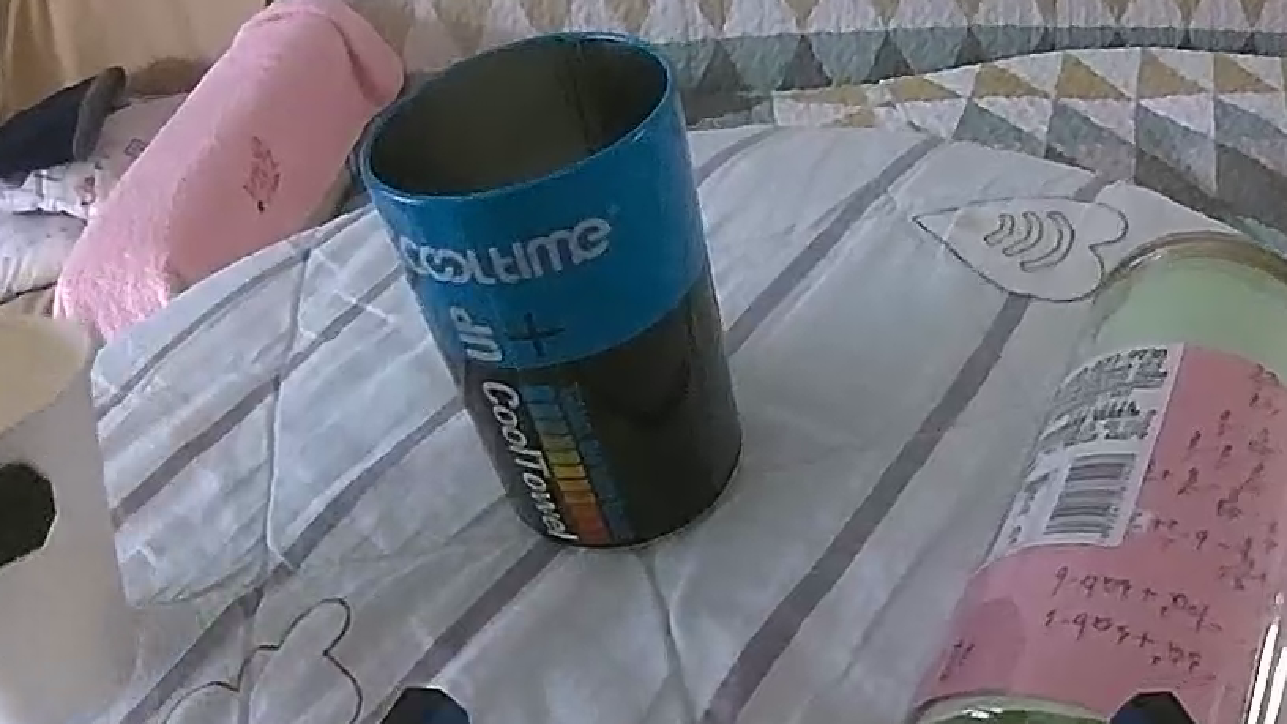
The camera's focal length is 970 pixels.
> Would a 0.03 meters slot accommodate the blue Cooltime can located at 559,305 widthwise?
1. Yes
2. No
2
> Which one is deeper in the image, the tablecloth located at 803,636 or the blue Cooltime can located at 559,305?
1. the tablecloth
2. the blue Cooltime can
1
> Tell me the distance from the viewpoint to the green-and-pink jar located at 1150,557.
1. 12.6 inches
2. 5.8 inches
2
